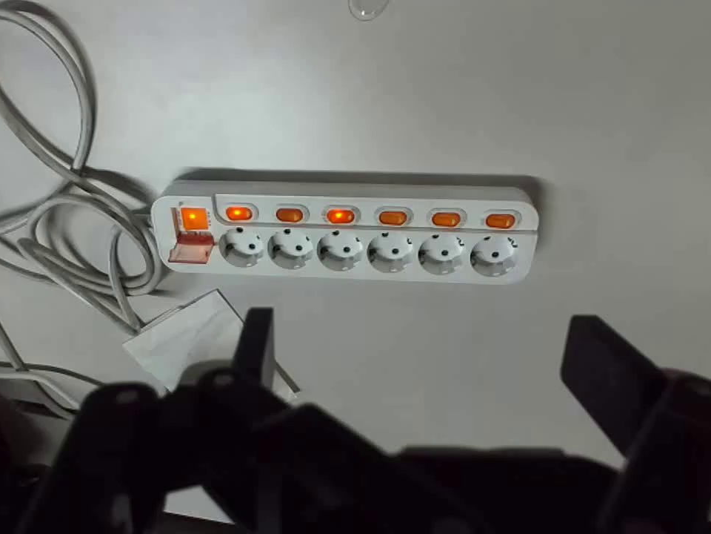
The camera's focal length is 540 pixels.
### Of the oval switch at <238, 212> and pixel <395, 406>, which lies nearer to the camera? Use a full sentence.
In the depth comparison of the oval switch at <238, 212> and pixel <395, 406>, the closer one is the oval switch at <238, 212>.

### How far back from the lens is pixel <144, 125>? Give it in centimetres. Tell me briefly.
Pixel <144, 125> lies at roughly 44.2 centimeters from the camera.

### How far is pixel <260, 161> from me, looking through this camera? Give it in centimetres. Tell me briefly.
Pixel <260, 161> is at a depth of 45.6 centimeters.

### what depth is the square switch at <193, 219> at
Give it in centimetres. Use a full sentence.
The range from the camera to the square switch at <193, 219> is 44.9 centimeters.

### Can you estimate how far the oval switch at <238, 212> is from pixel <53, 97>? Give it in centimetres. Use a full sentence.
The distance from pixel <53, 97> to the oval switch at <238, 212> is 17.8 centimeters.

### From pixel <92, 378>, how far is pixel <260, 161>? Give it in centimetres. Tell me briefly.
Between pixel <92, 378> and pixel <260, 161>, the distance is 33.8 centimeters.

